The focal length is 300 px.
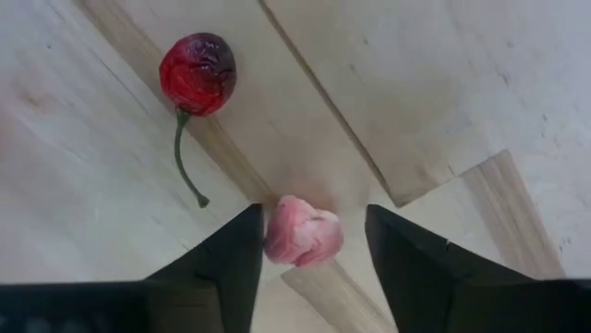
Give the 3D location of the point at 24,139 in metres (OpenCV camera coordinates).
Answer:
(-0.096, -0.010, 0.106)

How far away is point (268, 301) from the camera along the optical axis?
0.137 metres

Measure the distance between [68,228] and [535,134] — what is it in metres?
0.181

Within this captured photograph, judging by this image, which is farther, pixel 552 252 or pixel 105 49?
pixel 552 252

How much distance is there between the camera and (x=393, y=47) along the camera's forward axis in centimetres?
9.3

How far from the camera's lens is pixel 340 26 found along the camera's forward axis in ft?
0.297

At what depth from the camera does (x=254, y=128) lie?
4.08 inches

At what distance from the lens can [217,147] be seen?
4.20 inches

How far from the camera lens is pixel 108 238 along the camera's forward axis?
0.123m

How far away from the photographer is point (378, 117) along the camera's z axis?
10.2 cm

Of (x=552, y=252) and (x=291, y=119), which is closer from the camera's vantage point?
(x=291, y=119)

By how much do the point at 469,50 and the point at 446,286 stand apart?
0.237 ft

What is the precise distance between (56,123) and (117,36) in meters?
0.039

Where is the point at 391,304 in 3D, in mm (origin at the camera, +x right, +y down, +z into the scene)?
(29, 41, 88)

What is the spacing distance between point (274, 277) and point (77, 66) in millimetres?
107

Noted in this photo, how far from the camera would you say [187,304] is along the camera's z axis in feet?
0.144

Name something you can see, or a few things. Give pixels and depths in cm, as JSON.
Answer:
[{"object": "thin green stem", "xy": [178, 148], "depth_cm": 10.7}]
